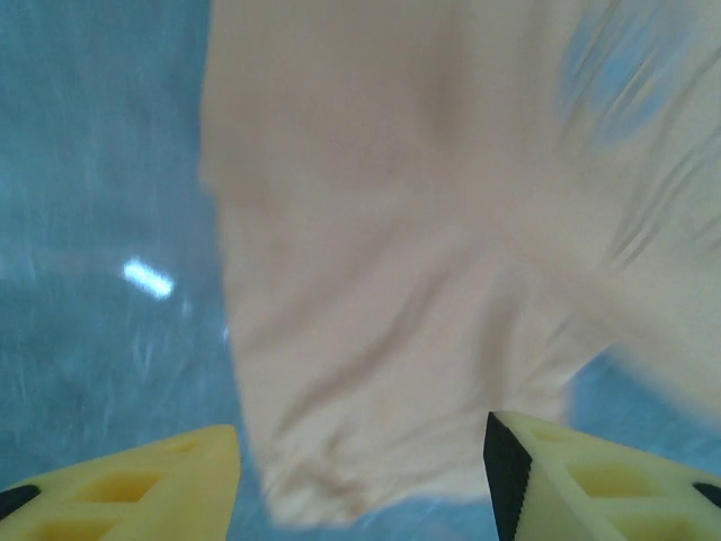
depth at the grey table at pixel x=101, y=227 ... 164 millimetres
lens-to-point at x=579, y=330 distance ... 192 millimetres
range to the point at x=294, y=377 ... 188 millimetres
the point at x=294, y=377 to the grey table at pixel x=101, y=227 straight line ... 95 millimetres
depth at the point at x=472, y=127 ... 164 millimetres
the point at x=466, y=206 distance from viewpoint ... 172 millimetres
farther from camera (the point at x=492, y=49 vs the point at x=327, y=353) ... The point at x=327, y=353
